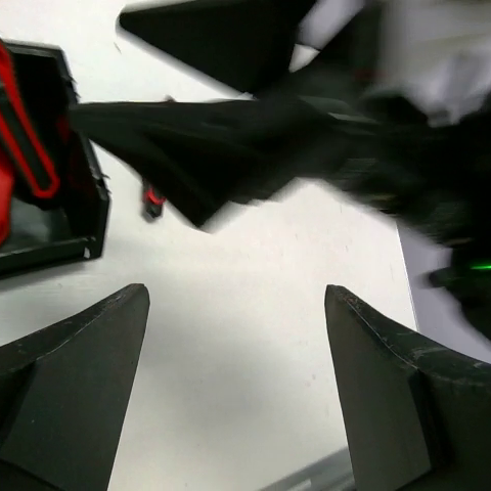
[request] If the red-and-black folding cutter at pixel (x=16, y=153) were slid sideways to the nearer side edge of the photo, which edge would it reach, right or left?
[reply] left
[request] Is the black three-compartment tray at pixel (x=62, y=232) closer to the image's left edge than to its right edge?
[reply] yes
